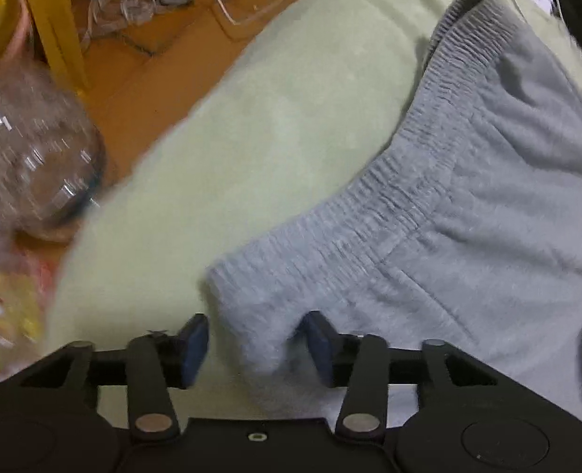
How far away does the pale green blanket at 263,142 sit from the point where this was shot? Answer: 214 mm
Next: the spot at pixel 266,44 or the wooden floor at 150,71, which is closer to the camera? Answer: The spot at pixel 266,44
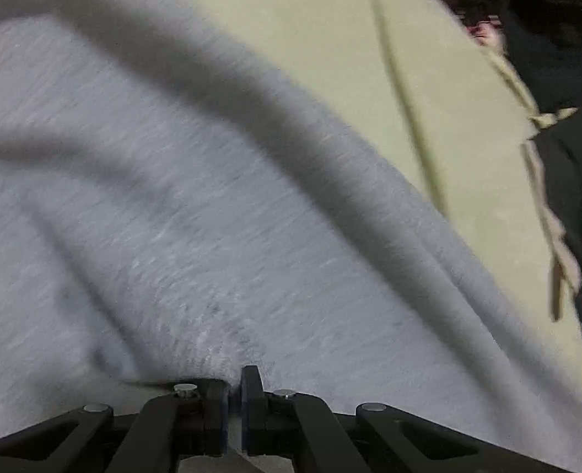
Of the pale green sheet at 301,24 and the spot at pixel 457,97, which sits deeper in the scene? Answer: The spot at pixel 457,97
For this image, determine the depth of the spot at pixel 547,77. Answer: 447 mm
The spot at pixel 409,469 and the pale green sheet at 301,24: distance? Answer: 319 mm
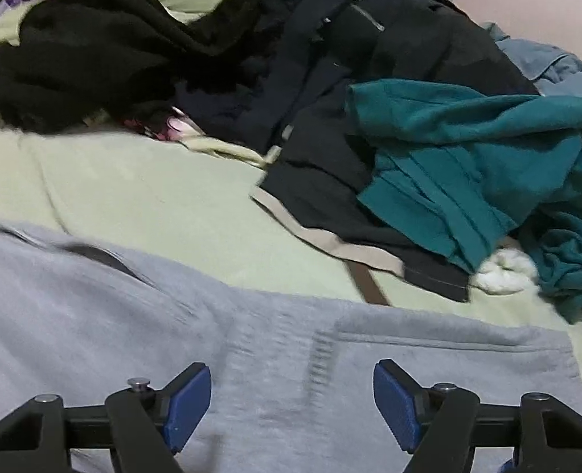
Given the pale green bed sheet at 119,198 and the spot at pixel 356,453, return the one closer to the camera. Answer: The spot at pixel 356,453
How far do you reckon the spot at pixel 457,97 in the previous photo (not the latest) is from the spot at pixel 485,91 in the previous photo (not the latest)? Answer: 69 mm
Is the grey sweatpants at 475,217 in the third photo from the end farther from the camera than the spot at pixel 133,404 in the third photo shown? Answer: Yep
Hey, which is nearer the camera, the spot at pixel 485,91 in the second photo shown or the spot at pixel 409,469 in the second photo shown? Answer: The spot at pixel 409,469 in the second photo shown
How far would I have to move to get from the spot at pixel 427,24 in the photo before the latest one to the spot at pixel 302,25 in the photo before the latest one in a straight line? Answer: 187 mm
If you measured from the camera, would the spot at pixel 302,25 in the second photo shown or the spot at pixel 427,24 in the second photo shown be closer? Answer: The spot at pixel 302,25 in the second photo shown
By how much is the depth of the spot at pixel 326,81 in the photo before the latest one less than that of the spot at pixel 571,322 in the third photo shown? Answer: 181 mm
